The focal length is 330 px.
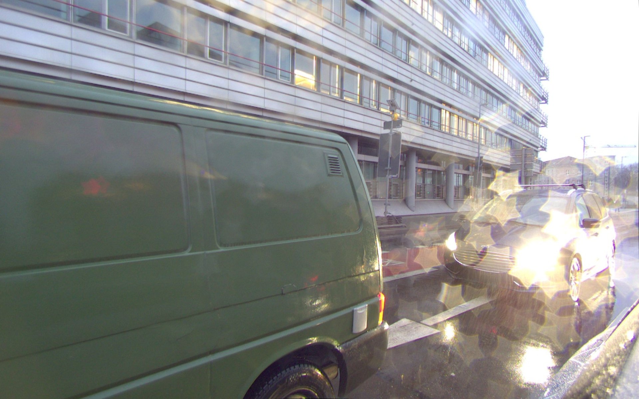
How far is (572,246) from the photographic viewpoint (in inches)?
187

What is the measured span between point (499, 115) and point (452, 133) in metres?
10.5

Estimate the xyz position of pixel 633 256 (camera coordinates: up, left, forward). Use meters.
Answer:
(-1.53, -8.29, 8.60)

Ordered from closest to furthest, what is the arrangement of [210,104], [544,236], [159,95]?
[159,95]
[210,104]
[544,236]

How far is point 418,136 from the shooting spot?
20.5 meters

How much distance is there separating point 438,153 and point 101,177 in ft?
82.8

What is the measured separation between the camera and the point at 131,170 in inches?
45.4

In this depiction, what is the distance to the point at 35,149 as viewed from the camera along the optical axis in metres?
1.00

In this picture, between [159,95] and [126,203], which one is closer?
[126,203]

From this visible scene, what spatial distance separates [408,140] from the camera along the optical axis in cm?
1984

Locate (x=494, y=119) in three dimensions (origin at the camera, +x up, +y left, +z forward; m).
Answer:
(6.61, -16.10, 29.66)

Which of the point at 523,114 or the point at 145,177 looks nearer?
the point at 145,177

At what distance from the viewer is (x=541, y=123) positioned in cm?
4343

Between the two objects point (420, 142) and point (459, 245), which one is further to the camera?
point (420, 142)

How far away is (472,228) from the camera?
5541 millimetres

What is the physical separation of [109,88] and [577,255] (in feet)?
19.7

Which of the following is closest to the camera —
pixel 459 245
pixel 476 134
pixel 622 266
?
pixel 459 245

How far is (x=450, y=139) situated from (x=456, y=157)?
248 cm

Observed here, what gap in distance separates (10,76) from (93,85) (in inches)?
9.1

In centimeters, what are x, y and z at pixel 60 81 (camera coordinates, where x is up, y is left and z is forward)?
(39, 90, 117)

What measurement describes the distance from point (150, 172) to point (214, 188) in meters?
0.26

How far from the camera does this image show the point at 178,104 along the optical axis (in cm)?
142

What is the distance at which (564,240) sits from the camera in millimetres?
4730
